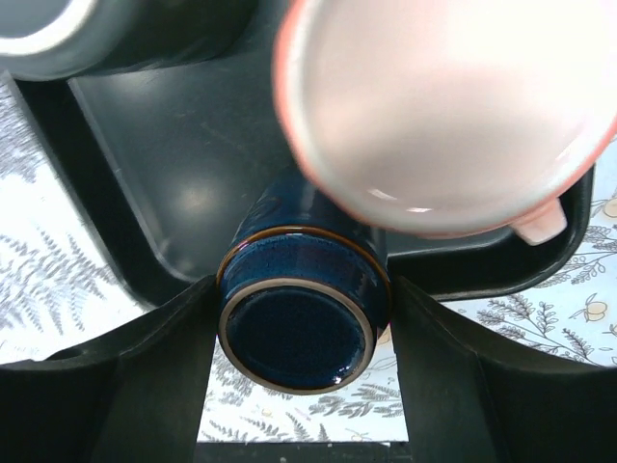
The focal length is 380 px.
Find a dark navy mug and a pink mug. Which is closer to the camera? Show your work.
Dark navy mug: pixel (303, 279), depth ≈ 11.0 cm
Pink mug: pixel (444, 118), depth ≈ 8.5 cm
Depths: 8.5 < 11.0
Closer to the camera: pink mug
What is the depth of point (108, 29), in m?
0.093
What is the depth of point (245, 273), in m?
0.118
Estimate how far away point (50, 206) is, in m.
0.233
